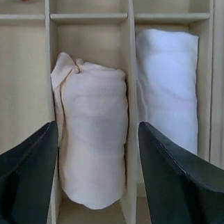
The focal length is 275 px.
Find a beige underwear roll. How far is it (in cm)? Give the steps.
Location: (91, 112)
Edges: (87, 62), (99, 209)
Apparent span = sqrt((99 - 87)^2 + (209 - 62)^2) = 147 px
Physical span: about 10.7 cm
Distance = focal length * physical span / apparent span = 275 * 10.7 / 147 = 20.0 cm
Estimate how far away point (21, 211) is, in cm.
7.8
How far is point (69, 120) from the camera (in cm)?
19.2
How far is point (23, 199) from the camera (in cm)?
7.9
